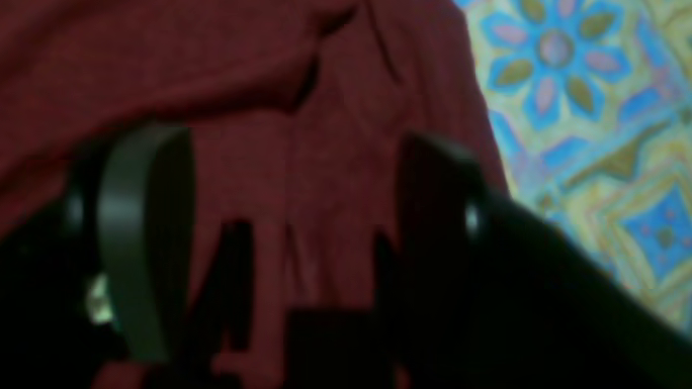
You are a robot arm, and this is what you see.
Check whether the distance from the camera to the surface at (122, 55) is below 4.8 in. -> No
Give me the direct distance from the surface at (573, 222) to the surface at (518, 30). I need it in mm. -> Somewhere around 82 mm.
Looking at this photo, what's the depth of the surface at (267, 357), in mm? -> 195 mm.
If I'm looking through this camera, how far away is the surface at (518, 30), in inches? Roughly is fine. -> About 9 in from the camera.
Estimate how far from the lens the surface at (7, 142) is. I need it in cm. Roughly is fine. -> Looks like 19 cm.
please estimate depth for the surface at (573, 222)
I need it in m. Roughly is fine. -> I'd estimate 0.23 m.
